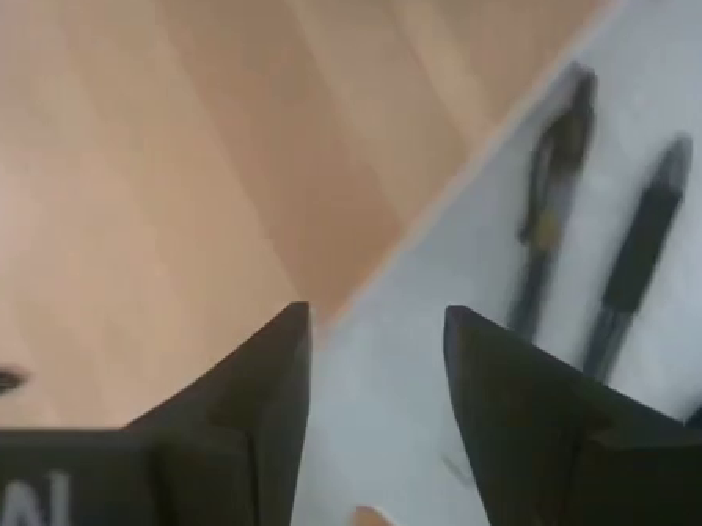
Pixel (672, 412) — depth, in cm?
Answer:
Around 16.2 cm.
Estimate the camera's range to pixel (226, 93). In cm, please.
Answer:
19.2 cm, roughly.
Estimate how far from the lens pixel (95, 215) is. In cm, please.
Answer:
Estimated at 21.6 cm.
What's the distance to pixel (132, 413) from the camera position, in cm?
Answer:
Roughly 22.3 cm from the viewpoint.
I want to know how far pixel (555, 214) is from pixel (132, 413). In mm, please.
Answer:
Close to 192 mm.
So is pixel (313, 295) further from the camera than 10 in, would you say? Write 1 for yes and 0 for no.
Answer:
0
